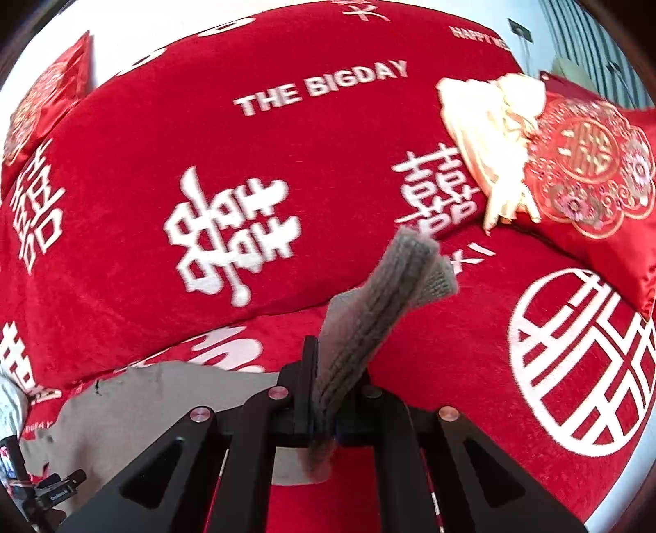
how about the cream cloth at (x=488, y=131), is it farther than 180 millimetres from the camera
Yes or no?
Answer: Yes.
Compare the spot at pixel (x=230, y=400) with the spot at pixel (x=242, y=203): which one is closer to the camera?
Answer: spot at pixel (x=230, y=400)
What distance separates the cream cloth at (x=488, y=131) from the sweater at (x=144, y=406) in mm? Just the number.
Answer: 727
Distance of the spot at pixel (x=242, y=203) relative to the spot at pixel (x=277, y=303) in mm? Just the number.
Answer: 156
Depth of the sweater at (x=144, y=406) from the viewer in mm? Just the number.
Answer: 273
